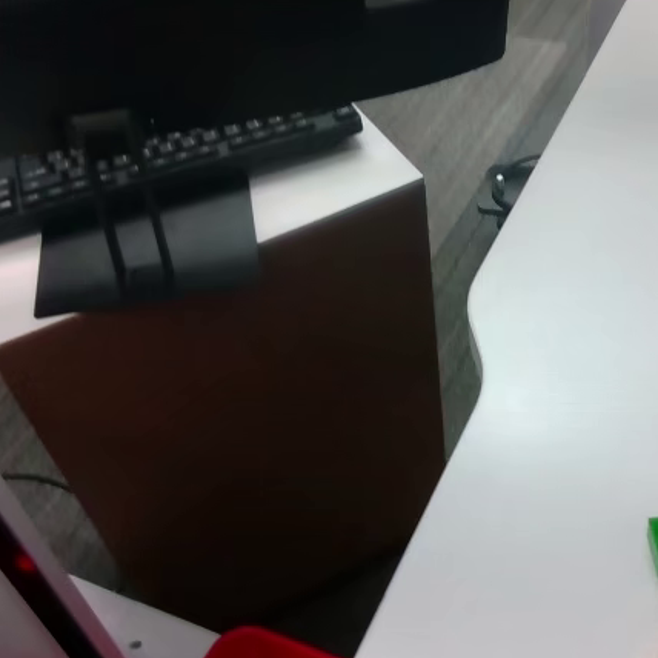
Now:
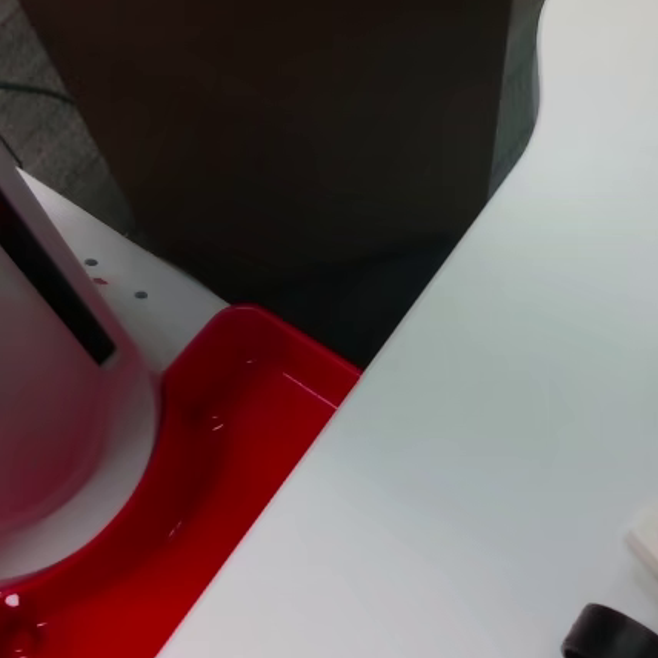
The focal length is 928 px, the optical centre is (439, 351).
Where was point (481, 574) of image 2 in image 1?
out of view
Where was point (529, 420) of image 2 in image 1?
[533, 595]
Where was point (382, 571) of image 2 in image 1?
out of view
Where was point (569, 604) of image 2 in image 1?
out of view
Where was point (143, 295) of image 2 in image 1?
[138, 645]
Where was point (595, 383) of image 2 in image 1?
[578, 555]
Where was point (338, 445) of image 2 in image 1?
[382, 647]
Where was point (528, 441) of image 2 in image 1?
[536, 612]
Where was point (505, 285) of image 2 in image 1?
[488, 495]
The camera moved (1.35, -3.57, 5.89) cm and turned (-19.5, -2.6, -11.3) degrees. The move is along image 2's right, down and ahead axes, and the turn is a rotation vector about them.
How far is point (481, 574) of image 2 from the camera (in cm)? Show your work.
Same point in image 1: out of view, so can't triangulate
Depth by eye ≈ 21.7 cm
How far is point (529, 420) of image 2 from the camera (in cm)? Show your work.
Same point in image 1: (533, 595)
Lens distortion: small
With the camera's turn undone = (533, 595) rotated by (19.5, 2.6, 11.3) degrees = (554, 293)
Parallax in y = 293 - 420 = -127 px
Pixels from centre = 293 - 351 = -58 px
Depth = (focal length * move down - pixels from centre * move ahead) / parallax = (928 * (-3.57) - (-58) * 5.89) / (-127) = (-3312.96 - (-341.62)) / (-127) = -2971.34 / (-127) = 23.4 cm
